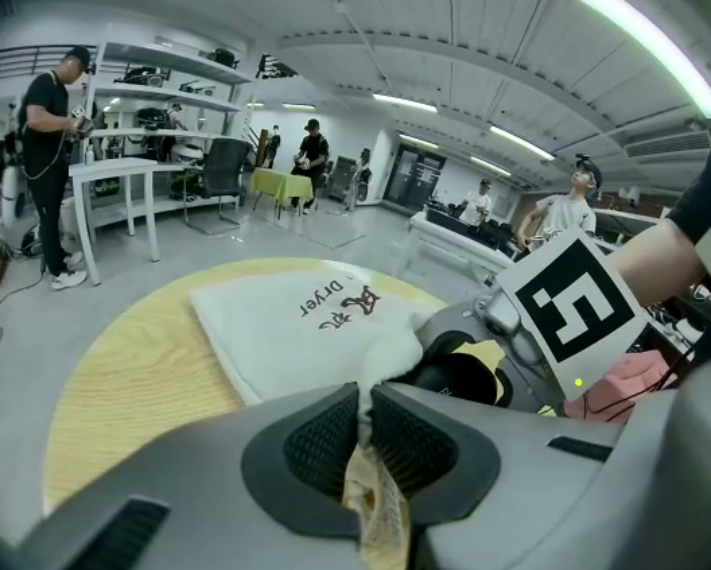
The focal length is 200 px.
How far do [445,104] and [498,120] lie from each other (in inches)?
45.55

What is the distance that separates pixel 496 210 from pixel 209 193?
23.084 ft

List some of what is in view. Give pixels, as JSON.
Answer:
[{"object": "white bag", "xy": [283, 330]}]

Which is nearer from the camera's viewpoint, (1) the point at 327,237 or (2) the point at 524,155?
(1) the point at 327,237

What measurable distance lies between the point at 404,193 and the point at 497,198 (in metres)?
2.96

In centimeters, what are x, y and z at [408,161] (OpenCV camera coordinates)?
(163.7, -386.7, 564.1)

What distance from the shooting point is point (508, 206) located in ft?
17.08

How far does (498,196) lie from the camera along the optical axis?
522.3cm

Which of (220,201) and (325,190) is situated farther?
(325,190)

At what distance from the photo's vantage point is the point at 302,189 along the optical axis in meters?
3.06

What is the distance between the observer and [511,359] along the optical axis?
0.14 meters

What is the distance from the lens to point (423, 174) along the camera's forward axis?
5644mm

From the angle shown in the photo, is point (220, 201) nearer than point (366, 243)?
Yes

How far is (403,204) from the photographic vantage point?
6.15 m

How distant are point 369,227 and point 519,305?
4.36 m

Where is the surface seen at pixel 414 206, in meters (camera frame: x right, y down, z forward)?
(1.851, -2.490, 6.075)

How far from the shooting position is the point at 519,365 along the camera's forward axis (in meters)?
0.13

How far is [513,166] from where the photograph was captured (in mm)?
4553
